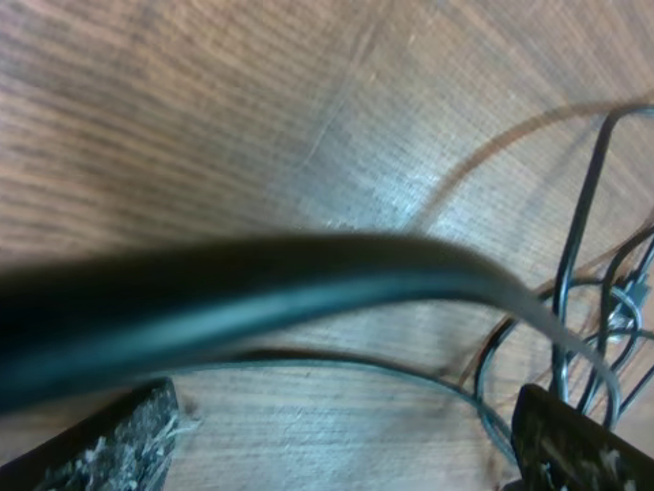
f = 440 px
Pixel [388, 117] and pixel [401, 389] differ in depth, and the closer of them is pixel [388, 117].
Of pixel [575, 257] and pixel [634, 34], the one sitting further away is pixel [575, 257].
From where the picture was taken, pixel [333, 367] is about 12.2cm away.
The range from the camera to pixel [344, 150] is 9.7cm.
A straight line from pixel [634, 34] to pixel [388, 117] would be 9.7cm long.
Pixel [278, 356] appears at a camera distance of 11.1cm.
